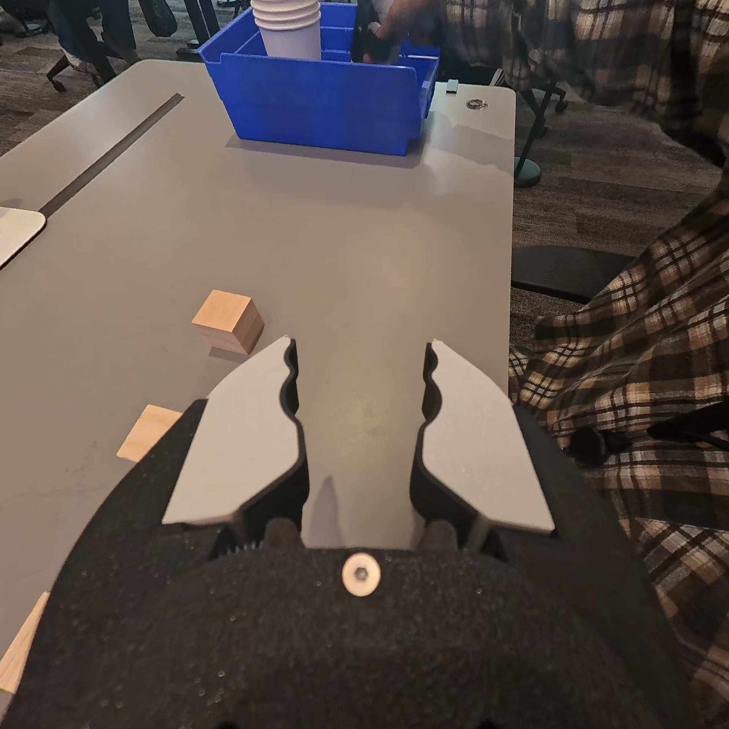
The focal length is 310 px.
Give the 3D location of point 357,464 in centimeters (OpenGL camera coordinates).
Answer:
(-0.5, -7.9, -24.0)

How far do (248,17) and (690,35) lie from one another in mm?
547

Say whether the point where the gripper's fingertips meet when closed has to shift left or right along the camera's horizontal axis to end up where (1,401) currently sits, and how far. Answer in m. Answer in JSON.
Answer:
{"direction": "left", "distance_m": 0.321}

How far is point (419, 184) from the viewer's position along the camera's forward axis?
0.414 m

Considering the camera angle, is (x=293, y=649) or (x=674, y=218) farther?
(x=674, y=218)

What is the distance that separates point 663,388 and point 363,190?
15.17 inches

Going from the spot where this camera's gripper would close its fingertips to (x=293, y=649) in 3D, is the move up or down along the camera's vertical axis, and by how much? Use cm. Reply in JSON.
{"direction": "down", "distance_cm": 4.8}

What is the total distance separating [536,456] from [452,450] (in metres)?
0.020

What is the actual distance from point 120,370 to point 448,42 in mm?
548

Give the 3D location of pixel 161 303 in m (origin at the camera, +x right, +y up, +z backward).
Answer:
(-0.214, 0.065, -0.323)

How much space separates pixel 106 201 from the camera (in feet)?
1.338

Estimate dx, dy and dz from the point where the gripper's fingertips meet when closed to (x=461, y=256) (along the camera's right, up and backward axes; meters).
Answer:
(0.111, 0.113, -0.204)

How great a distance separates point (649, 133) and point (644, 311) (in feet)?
8.168

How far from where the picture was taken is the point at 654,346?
0.250 m

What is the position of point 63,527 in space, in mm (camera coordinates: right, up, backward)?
(-219, -119, -222)

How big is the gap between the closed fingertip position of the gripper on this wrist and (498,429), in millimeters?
76

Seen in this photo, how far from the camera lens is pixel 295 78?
1.260ft

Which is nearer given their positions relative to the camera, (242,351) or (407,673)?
(407,673)

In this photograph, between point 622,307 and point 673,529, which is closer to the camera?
point 673,529

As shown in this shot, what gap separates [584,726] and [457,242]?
38.1 cm

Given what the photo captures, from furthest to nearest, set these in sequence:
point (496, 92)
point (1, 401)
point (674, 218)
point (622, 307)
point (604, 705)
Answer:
point (674, 218), point (496, 92), point (622, 307), point (1, 401), point (604, 705)

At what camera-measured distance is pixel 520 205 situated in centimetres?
154.1

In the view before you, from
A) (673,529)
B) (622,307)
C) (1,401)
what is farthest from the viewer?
(622,307)

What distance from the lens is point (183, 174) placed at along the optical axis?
43.7cm

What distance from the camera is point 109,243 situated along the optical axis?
1.212 feet

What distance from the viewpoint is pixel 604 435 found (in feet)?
0.860

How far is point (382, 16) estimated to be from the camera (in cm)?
40.2
